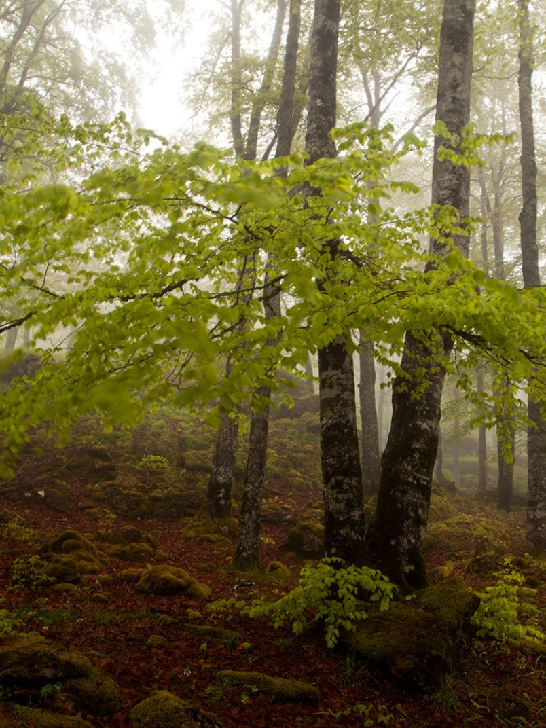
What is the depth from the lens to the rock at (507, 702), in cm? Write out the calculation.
Edge pixels: (486, 689), (527, 717)
True size across the view: about 41.2 cm
Size in the image = sqrt((527 - 486)^2 + (717 - 689)^2) = 50 px
Focal length: about 480 px
Distance = focal length * true size / size in the image = 480 * 41.2 / 50 = 395.5 cm
